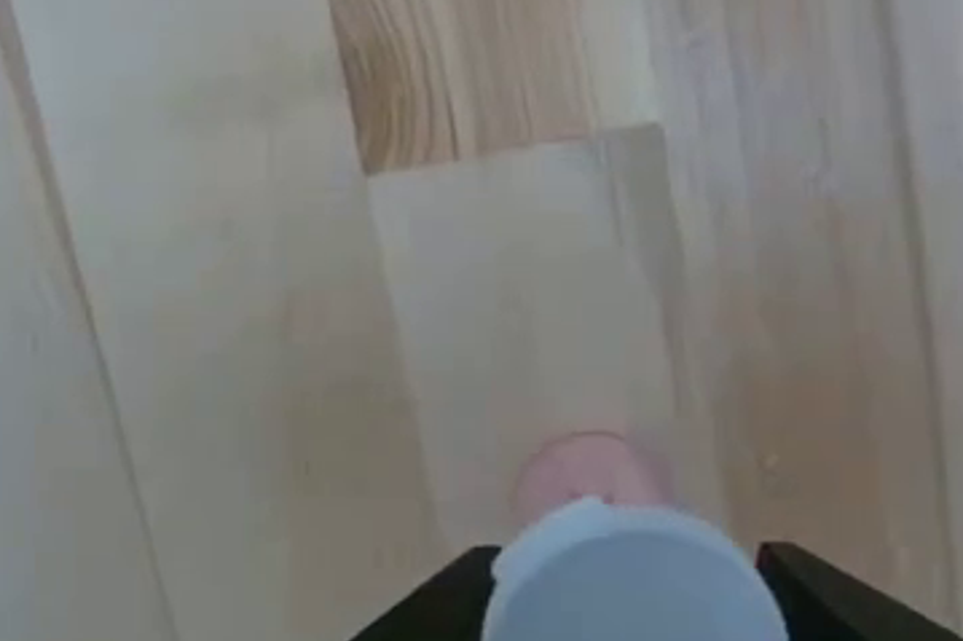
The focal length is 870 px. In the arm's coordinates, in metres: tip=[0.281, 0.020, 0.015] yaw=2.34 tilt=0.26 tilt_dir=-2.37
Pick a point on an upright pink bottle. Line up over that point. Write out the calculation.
Upright pink bottle: pixel (588, 470)
Where the gripper would land: (635, 579)
Error right in the image ≈ -0.004 m
Error up in the image ≈ 0.010 m
Image right, in the arm's axes = (cos(yaw), sin(yaw)) = (cos(2.34), sin(2.34)) = (-0.696, 0.718)
Image up, in the arm's axes = (-sin(yaw), cos(yaw)) = (-0.718, -0.696)
Move = error right · image right + error up · image up = -0.004 · (-0.696, 0.718) + 0.010 · (-0.718, -0.696) = (-0.004, -0.010) m
Goal = tip + move = (0.281, 0.020) + (-0.004, -0.010) = (0.277, 0.010) m
Length of the move = √((-0.004)² + (-0.010)²) = 0.011 m
Lined up to begin with (within 0.02 m)? 0.011 < 0.02, so yes
